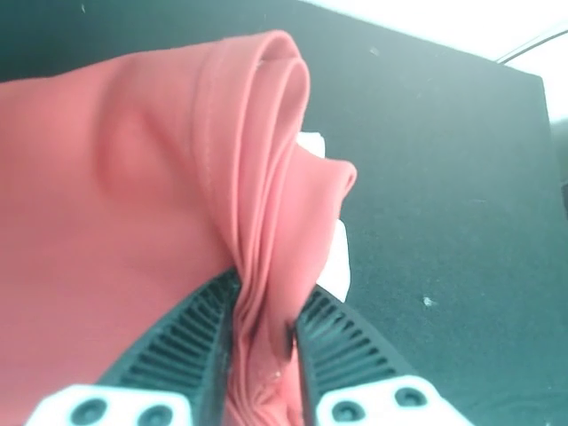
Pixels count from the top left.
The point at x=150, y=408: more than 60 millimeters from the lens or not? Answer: yes
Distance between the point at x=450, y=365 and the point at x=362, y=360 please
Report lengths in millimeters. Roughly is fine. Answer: Close to 238 millimeters.
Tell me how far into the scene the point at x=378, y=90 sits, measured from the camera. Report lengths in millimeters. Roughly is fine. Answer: Roughly 303 millimeters from the viewpoint.
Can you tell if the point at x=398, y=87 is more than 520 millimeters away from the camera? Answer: no
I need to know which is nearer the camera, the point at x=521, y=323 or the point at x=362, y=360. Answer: The closer one is the point at x=362, y=360.
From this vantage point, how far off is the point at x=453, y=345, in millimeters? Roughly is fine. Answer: It's 293 millimeters away.
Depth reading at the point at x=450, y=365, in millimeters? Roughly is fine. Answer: Maybe 290 millimeters.
